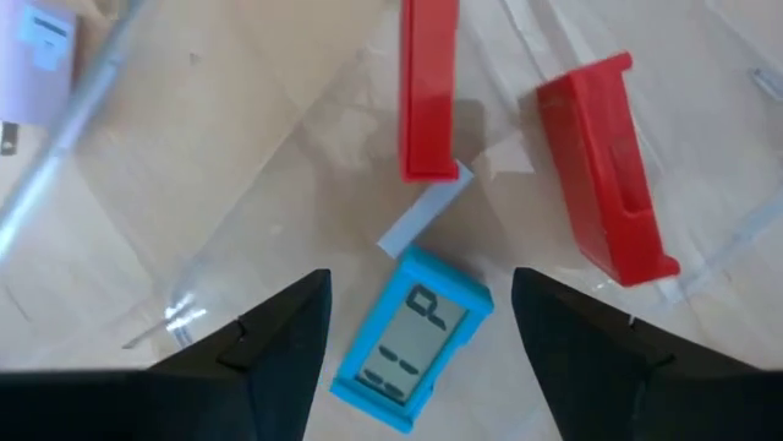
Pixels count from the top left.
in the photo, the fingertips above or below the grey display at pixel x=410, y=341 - Above.
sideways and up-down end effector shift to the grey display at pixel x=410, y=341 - Left 0.003 m and down 0.035 m.
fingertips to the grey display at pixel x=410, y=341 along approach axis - 0.022 m.
